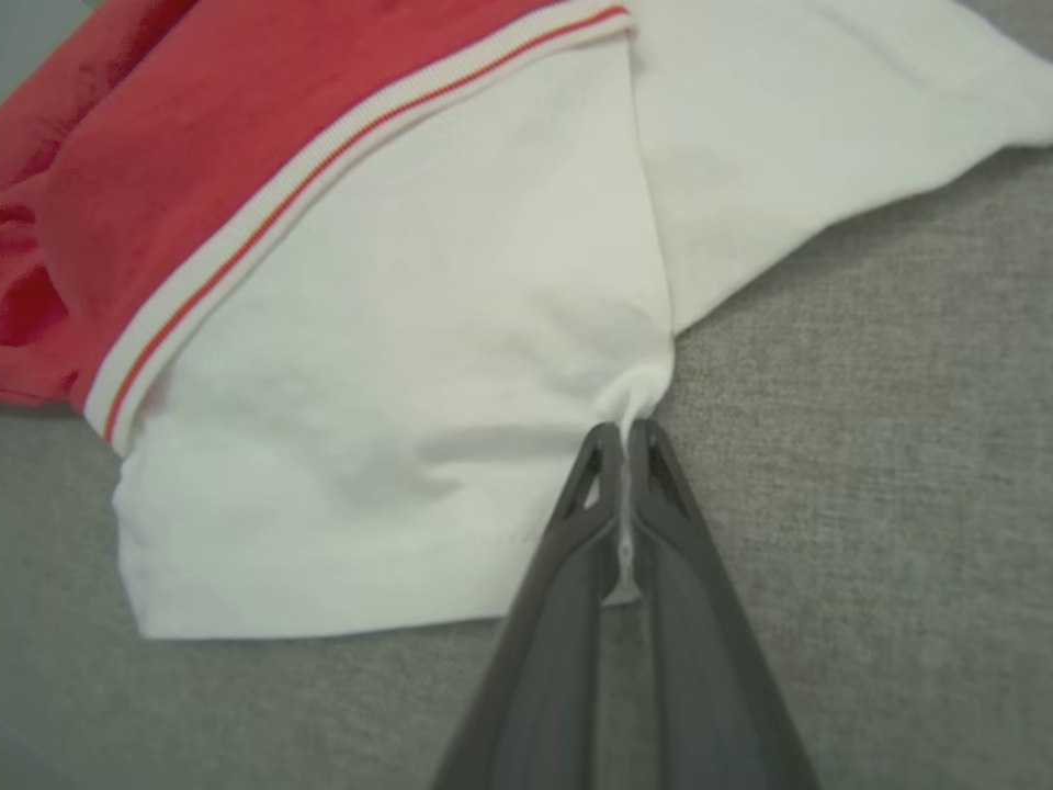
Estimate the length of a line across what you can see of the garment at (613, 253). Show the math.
Physical span ~ 21.6 cm
Edges: (118, 513), (1012, 44)
Apparent span = sqrt((1012 - 118)**2 + (513 - 44)**2) = 1010 px
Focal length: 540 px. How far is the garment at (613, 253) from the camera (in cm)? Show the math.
Distance = focal length * physical span / apparent span = 540 * 21.6 / 1010 = 11.5 cm
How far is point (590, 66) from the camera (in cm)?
11.5
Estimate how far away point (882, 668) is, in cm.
7.8
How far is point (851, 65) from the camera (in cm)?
11.1
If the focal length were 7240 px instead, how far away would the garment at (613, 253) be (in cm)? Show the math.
Distance = focal length * physical span / apparent span = 7240 * 21.6 / 1010 = 154.8 cm
